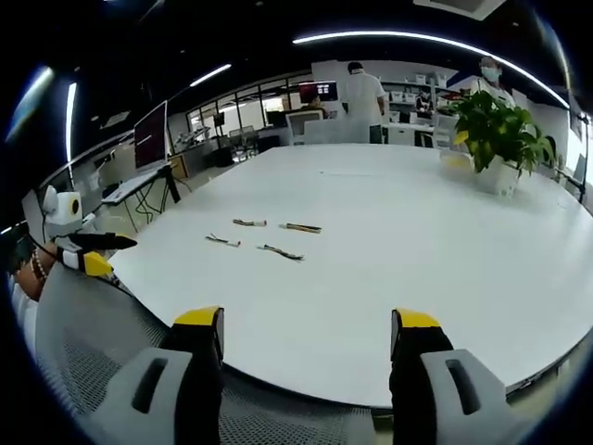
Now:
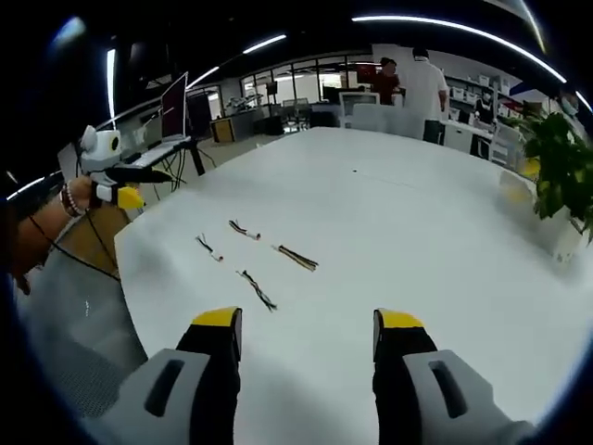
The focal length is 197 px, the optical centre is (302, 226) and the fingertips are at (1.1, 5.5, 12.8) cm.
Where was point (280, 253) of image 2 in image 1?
[288, 229]
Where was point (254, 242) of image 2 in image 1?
[262, 228]
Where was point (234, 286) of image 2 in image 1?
[258, 259]
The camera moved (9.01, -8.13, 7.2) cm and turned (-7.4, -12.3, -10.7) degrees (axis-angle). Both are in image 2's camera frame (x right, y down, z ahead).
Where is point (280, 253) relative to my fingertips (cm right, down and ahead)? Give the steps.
In image 1: (288, 229)
Lens distortion: small
Without the rotation = (288, 229) rotated by (7.4, 12.3, 10.7) degrees = (332, 205)
Shift in x = 332 - 280 = 52 px
Pixels from centre = 332 - 302 = 30 px
Depth = (focal length * move right - pixels from centre * move ahead) / shift = (197 * 9.01 - 30 * 7.2) / 52 = (1774.97 - 216) / 52 = 1558.97 / 52 = 30.0 cm
Right of the camera = (x - centre x) * depth / focal length = (280 - 302) * 30.0 / 197 = -3.4 cm
Down from the camera = (y - centre y) * depth / focal length = (253 - 226) * 30.0 / 197 = 4.1 cm
From the fingertips = (right, down, depth) - fingertips = (-3.4, 4.1, 30.0) - (1.1, 5.5, 12.8) = (-4.5, -1.4, 17.2) cm
Between the fingers? no
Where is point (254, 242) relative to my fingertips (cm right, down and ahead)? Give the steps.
In image 1: (262, 228)
Lens distortion: small
Without the rotation = (262, 228) rotated by (7.4, 12.3, 10.7) degrees = (307, 199)
Shift in x = 307 - 254 = 53 px
Pixels from centre = 307 - 302 = 5 px
Depth = (focal length * move right - pixels from centre * move ahead) / shift = (197 * 9.01 - 5 * 7.2) / 53 = (1774.97 - 36) / 53 = 1738.97 / 53 = 32.8 cm
Right of the camera ≈ -8.3 cm
Down from the camera ≈ 2.7 cm
From the fingertips = (right, down, depth) - fingertips = (-8.3, 2.7, 32.8) - (1.1, 5.5, 12.8) = (-9.4, -2.8, 20.0) cm
Between the fingers? no
